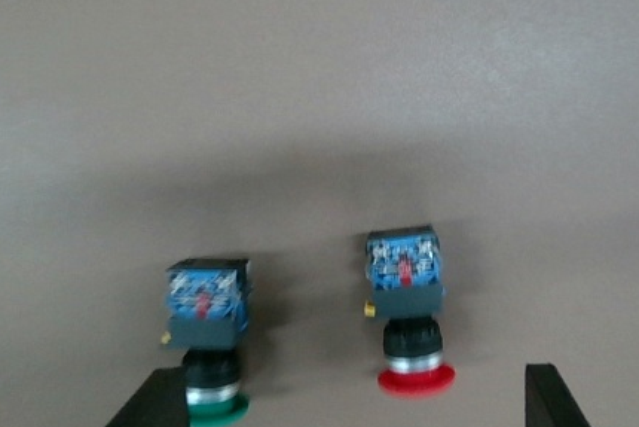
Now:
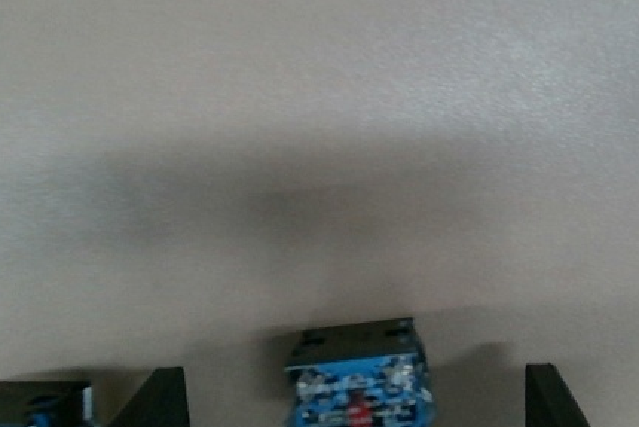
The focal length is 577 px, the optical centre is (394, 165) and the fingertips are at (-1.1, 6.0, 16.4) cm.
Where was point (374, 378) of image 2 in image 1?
[412, 248]
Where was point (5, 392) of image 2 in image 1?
[207, 260]
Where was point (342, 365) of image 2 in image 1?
[396, 241]
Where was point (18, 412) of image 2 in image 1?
[222, 267]
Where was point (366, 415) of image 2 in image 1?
[408, 267]
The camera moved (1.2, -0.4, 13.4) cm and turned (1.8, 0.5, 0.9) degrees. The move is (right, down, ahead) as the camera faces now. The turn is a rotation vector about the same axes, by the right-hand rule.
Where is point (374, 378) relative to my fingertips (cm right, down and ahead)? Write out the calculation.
Same point in image 1: (412, 248)
Lens distortion: small
Without the rotation = (412, 248) rotated by (-1.8, -0.5, -0.9) degrees = (408, 266)
Shift in y = 266 − 378 = -112 px
Pixels from centre = 266 − 165 = 101 px
Depth = (focal length × move down − pixels from centre × move ahead) / shift = (577 × (-0.4) − 101 × 13.4) / (-112) = (-230.8 − 1353.4) / (-112) = -1584.2 / (-112) = 14.1 cm
Right of the camera = (x − centre x) × depth / focal length = (374 − 394) × 14.1 / 577 = -0.5 cm
Down from the camera = (y − centre y) × depth / focal length = (378 − 165) × 14.1 / 577 = 5.2 cm
From the fingertips = (right, down, depth) − fingertips = (-0.5, 5.2, 14.1) − (-1.1, 6.0, 16.4) = (0.6, -0.8, -2.3) cm
Is that point where the fingertips would close? maybe
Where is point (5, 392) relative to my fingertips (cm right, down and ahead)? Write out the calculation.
Same point in image 1: (207, 260)
Lens distortion: small
Without the rotation = (207, 260) rotated by (-1.8, -0.5, -0.9) degrees = (202, 282)
Shift in x = 202 − 5 = 197 px
Pixels from centre = 202 − 394 = -192 px
Depth = (focal length × move right − pixels from centre × move ahead) / shift = (577 × 1.2 − (-192) × 13.4) / 197 = (692.4 − (-2572.8)) / 197 = 3265.2 / 197 = 16.6 cm
Right of the camera ≈ -11.4 cm
Down from the camera ≈ 6.5 cm
From the fingertips = (right, down, depth) − fingertips = (-11.4, 6.5, 16.6) − (-1.1, 6.0, 16.4) = (-10.3, 0.5, 0.2) cm
Is that point where the fingertips would close? no
